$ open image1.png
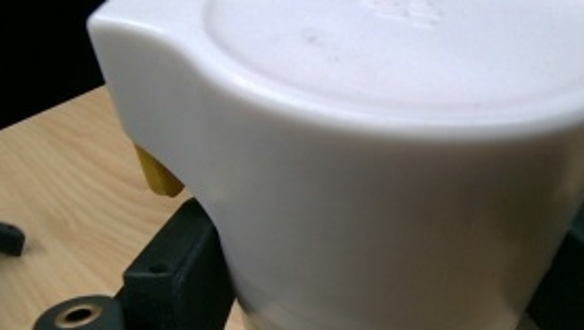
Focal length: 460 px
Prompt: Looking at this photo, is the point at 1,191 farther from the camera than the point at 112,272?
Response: yes

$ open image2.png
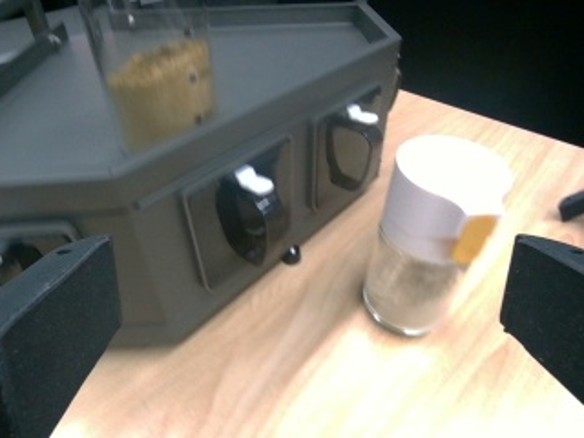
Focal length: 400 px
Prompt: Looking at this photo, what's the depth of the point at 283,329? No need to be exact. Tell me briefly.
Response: Estimated at 263 mm.

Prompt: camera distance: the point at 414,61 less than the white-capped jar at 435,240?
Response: no

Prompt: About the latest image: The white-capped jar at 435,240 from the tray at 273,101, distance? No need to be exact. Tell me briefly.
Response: Estimated: 109 mm.

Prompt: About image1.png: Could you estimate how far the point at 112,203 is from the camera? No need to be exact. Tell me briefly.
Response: Close to 362 mm.

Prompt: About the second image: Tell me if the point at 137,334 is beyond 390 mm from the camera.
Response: no

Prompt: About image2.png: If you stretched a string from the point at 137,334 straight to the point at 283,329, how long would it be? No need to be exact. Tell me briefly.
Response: Approximately 92 mm.

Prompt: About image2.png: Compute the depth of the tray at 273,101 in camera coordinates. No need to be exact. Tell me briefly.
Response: Looks like 207 mm.

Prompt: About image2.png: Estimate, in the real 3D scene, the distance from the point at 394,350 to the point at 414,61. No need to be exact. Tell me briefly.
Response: That's roughly 1039 mm.

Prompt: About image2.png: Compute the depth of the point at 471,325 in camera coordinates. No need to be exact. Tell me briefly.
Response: The depth is 275 mm.

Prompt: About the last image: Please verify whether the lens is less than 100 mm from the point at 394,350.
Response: no

